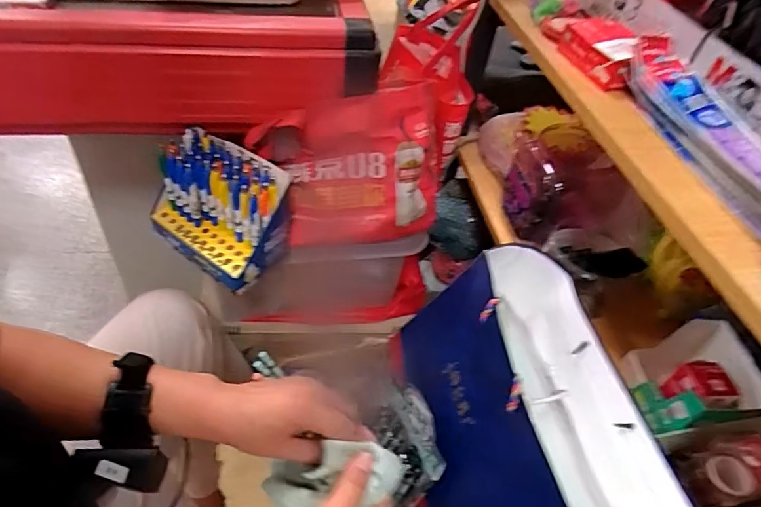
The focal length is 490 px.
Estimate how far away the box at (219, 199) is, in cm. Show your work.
Edges: (161, 171), (287, 240)
Physical span ~ 19.3 cm
Apparent span = sqrt((287 - 161)**2 + (240 - 171)**2) = 144 px
Depth = focal length * physical span / apparent span = 490 * 19.3 / 144 = 65.7 cm
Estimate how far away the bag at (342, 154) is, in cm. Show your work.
Edges: (244, 145), (433, 99)
Physical span ~ 27.3 cm
Apparent span = sqrt((433 - 244)**2 + (145 - 99)**2) = 195 px
Depth = focal length * physical span / apparent span = 490 * 27.3 / 195 = 68.6 cm
